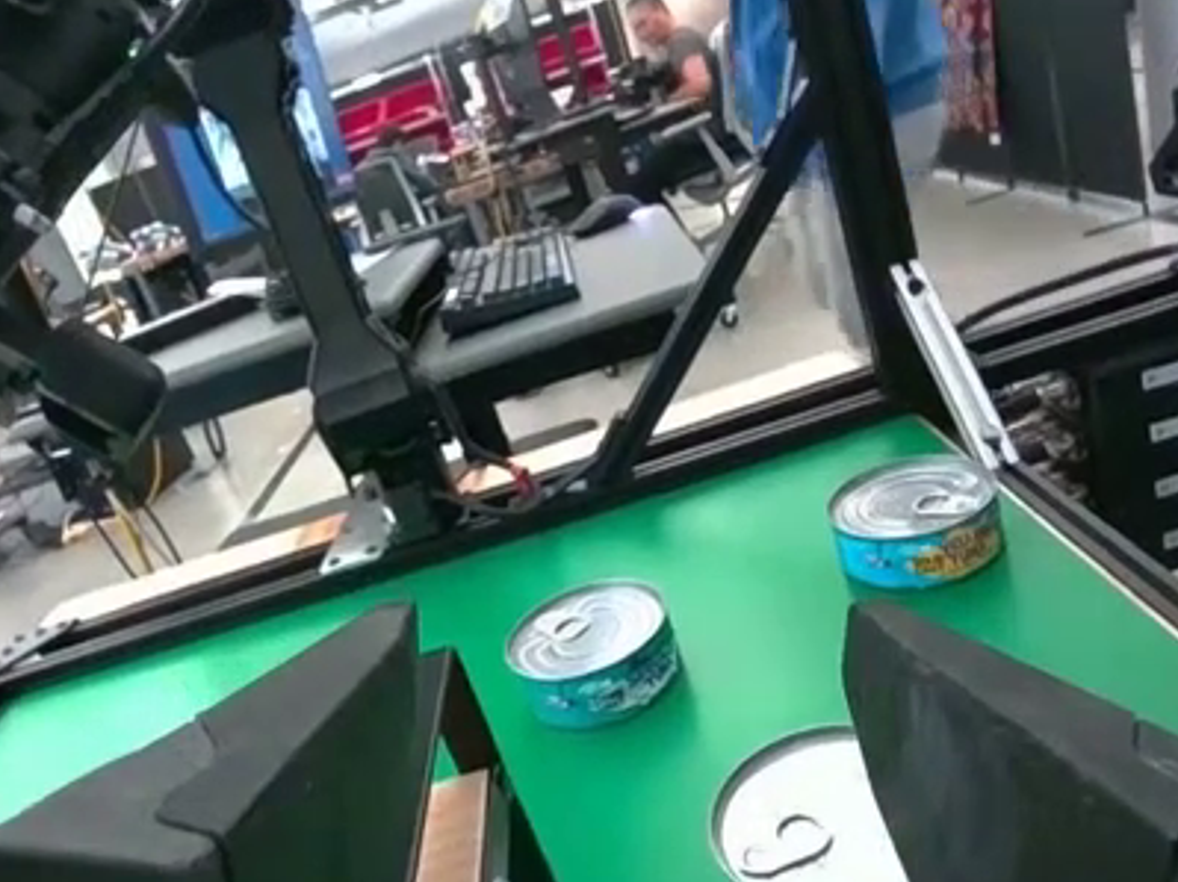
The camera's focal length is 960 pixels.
Q: The silver-lidded can located at (589, 650): how wide? Use mm.
A: about 75 millimetres
Q: Tell me if the tin located at (916, 511) would slide into a 100 millimetres opening without touching the sides.
A: yes
Q: Give me the depth of the silver-lidded can located at (589, 650). Use mm.
A: about 467 millimetres
